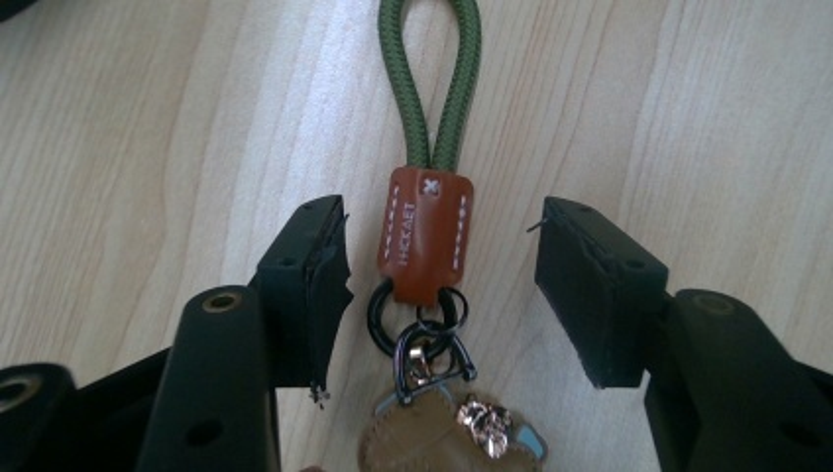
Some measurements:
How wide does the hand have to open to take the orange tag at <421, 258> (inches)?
Around 1.0 in across.
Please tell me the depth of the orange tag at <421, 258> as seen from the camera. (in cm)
Its depth is about 12.5 cm.
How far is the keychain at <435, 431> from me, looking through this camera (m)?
0.124 m from the camera.
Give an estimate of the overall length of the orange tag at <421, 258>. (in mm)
Maybe 39 mm.
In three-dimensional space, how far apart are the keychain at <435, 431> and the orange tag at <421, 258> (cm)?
Straight line: 5.0 cm.
